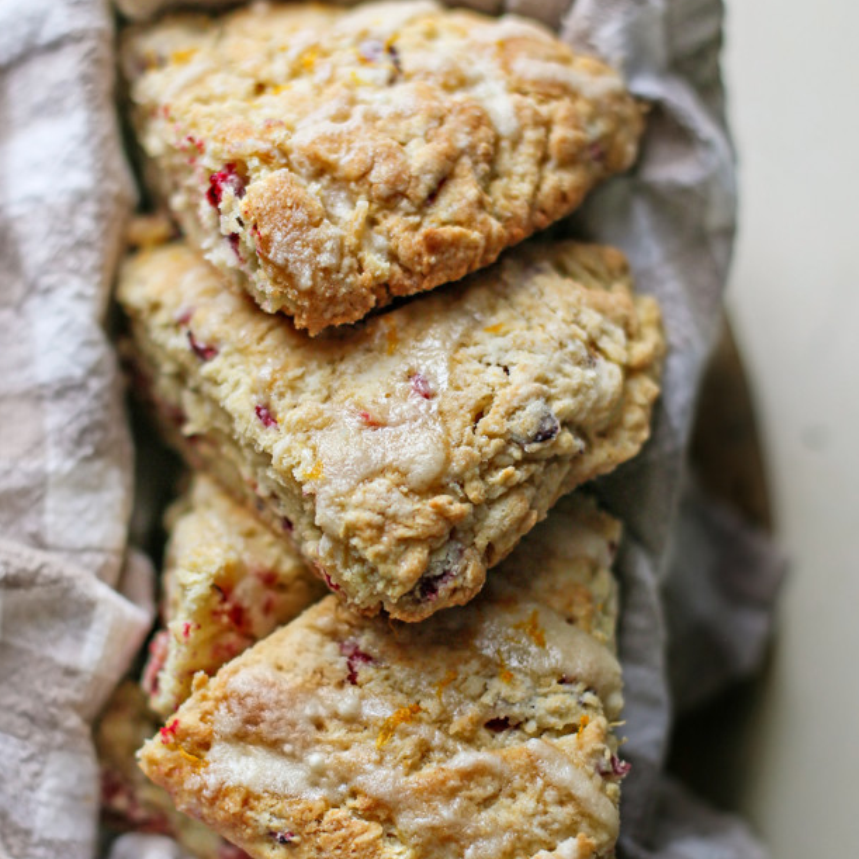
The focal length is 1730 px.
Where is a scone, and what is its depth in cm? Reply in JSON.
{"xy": [405, 409], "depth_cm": 32.8}
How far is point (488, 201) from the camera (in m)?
0.340
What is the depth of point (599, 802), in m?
0.330
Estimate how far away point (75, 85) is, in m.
0.384
